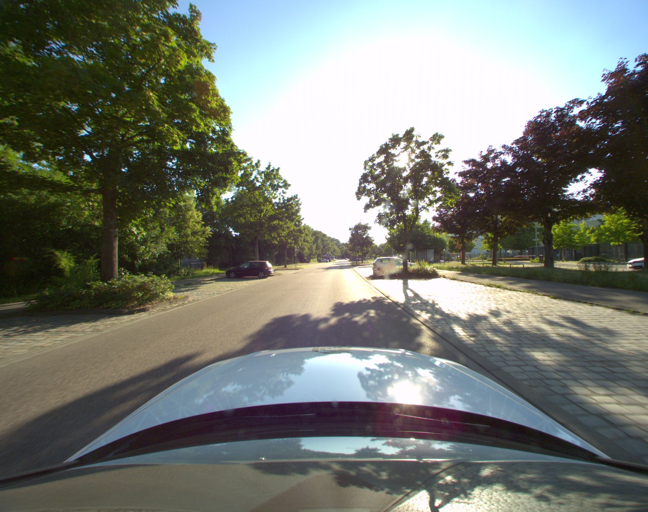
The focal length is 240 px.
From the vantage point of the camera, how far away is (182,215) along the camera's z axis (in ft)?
80.9

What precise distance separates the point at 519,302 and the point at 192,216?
25967 mm

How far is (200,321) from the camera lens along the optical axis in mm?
6416

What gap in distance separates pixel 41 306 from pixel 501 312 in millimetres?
13854

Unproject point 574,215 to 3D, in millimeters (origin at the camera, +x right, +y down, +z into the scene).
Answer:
(18947, -2940, 18698)

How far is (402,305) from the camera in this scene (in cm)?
765

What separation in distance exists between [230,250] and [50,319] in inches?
1395

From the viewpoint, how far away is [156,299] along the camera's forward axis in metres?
8.81

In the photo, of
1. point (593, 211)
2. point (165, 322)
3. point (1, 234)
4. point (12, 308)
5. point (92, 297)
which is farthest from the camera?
point (593, 211)

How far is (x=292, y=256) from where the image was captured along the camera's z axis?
221 feet

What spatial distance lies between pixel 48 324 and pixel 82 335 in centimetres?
201

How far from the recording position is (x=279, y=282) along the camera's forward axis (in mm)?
17247

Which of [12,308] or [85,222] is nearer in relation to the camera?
[12,308]

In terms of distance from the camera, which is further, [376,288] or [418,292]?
[376,288]

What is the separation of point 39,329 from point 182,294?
6.30 meters

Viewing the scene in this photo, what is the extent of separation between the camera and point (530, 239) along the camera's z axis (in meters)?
58.6

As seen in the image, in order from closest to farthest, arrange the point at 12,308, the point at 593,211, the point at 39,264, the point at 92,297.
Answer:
the point at 92,297, the point at 12,308, the point at 39,264, the point at 593,211

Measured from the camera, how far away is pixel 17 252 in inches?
428

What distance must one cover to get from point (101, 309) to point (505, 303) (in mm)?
12421

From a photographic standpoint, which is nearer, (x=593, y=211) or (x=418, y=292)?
(x=418, y=292)

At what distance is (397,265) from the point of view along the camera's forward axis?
67.8 ft

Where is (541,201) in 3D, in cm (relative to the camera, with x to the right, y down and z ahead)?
(1570, -384, 1788)

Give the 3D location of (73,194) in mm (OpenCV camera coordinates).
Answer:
(-8555, -1993, 8125)
